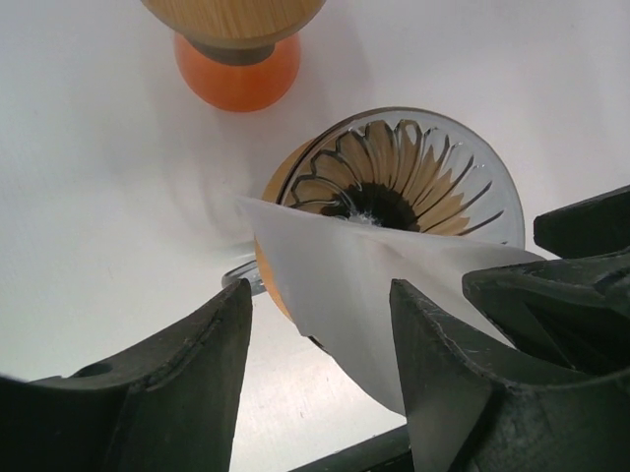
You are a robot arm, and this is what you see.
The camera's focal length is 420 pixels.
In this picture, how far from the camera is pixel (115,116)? 30.7 cm
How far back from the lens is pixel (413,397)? 10.7 cm
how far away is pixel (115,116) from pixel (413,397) 29.1 cm
